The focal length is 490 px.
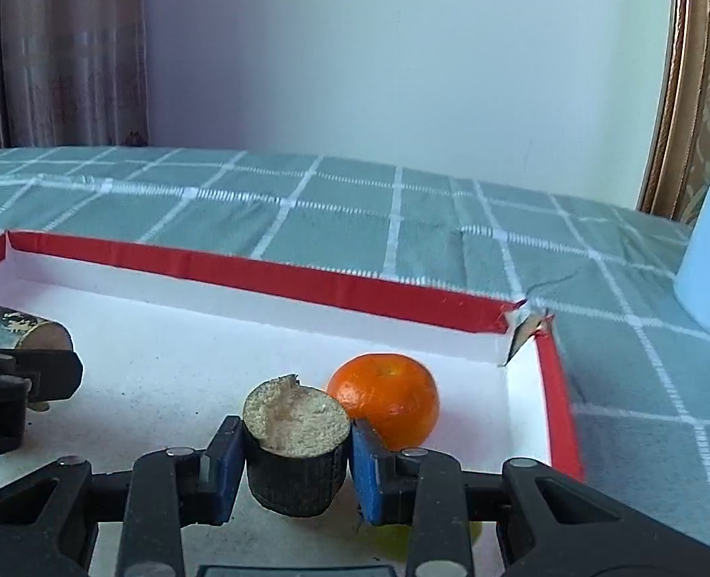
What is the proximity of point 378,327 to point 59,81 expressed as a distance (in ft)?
3.720

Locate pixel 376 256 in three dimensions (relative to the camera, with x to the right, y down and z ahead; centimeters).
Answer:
(1.5, -2.2, 34.6)

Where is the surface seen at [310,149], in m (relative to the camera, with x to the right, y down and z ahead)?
(-0.098, -0.320, 1.111)

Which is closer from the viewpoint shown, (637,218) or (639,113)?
(637,218)

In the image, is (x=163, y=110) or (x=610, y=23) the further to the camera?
(x=163, y=110)

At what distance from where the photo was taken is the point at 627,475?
18.7 cm

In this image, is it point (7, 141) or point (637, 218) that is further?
point (7, 141)

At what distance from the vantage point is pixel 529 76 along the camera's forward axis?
876mm

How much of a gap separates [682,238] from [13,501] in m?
0.624

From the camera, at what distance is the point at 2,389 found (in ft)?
0.296

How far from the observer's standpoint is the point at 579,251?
402 millimetres

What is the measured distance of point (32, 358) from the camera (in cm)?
13.1

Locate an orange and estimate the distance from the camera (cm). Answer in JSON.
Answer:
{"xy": [385, 400], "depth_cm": 17.5}

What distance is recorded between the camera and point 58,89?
95.3 cm

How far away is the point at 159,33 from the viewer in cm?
109.4

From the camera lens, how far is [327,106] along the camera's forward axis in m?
1.052

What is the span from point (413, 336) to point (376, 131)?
0.876m

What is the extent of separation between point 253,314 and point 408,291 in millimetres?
80
